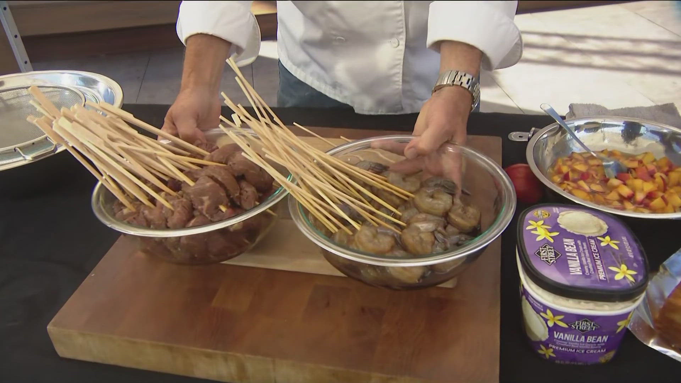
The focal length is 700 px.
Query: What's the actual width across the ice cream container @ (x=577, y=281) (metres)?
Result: 0.171m.
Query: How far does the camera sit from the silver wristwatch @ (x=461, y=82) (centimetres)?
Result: 97.8cm.
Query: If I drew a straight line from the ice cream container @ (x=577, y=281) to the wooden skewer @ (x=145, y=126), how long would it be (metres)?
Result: 0.550m.
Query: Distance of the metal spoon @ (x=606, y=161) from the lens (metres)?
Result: 1.065m.
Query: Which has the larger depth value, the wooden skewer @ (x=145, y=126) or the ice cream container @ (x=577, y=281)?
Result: The wooden skewer.
